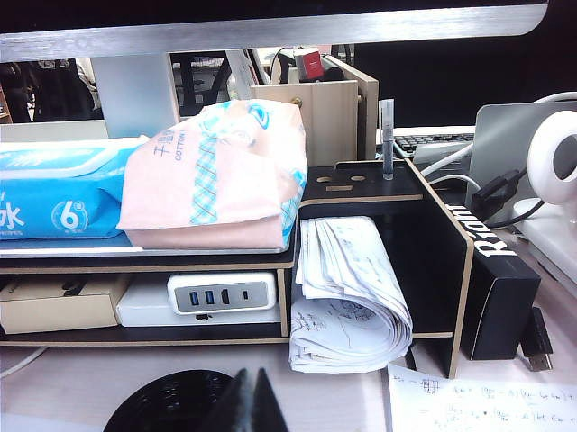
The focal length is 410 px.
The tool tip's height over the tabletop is 18.4 centimetres.
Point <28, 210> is 14.7 centimetres above the tabletop.
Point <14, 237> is 12.6 centimetres above the tabletop.
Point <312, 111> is 17.2 centimetres above the tabletop.
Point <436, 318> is 4.6 centimetres above the tabletop.
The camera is 25.7 centimetres above the tabletop.
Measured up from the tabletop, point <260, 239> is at 12.8 centimetres.
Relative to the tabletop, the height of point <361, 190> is 11.1 centimetres.
